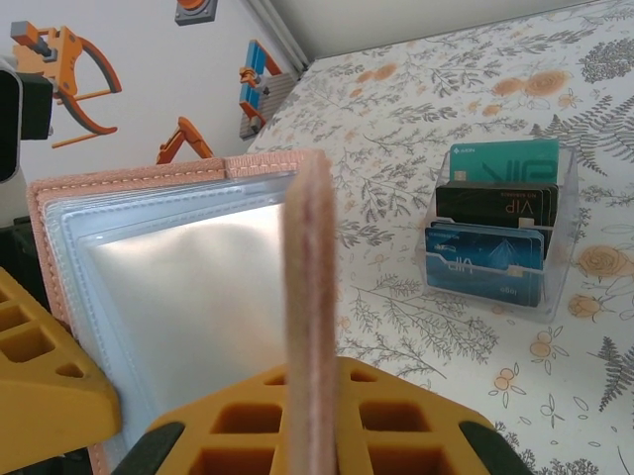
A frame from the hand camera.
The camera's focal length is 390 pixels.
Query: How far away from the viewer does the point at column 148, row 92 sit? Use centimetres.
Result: 69 centimetres
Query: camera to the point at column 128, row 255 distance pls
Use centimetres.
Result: 10 centimetres
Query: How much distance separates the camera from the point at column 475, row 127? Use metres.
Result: 0.44 metres
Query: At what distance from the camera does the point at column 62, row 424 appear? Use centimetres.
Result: 10 centimetres
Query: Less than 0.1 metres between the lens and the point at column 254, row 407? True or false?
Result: true
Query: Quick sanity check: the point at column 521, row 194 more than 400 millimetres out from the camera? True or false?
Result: false
